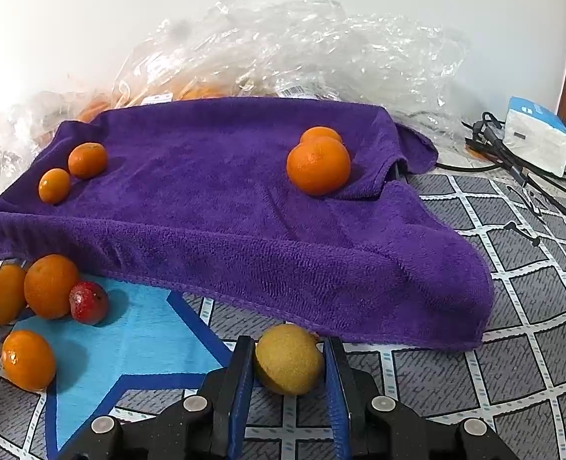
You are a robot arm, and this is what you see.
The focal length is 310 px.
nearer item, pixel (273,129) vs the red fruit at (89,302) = the red fruit at (89,302)
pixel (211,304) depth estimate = 0.15 m
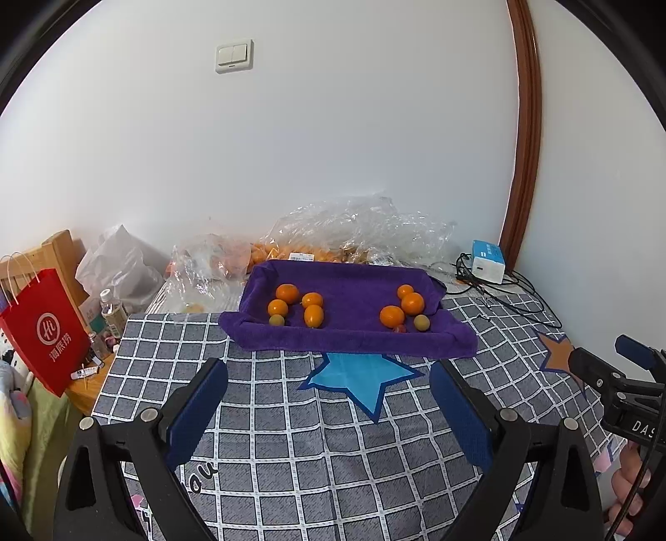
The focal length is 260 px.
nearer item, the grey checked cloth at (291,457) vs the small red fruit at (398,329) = the grey checked cloth
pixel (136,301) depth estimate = 0.52 m
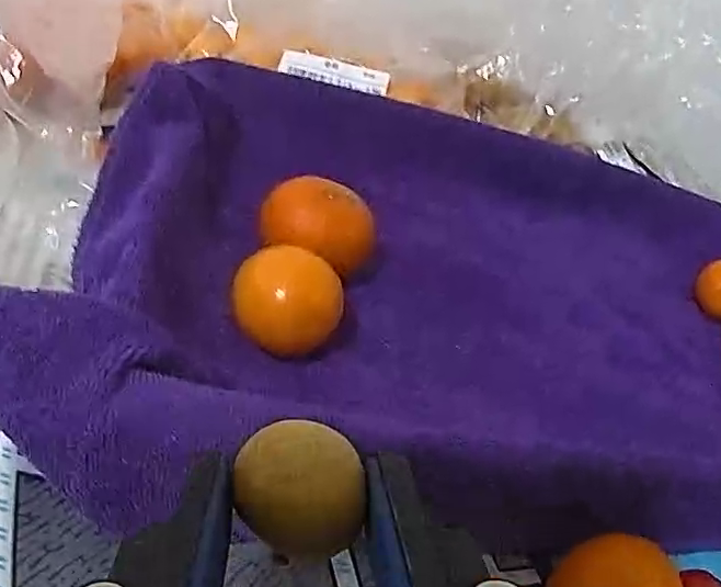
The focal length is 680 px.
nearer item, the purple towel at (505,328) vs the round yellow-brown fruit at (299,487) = the round yellow-brown fruit
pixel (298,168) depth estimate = 0.30 m
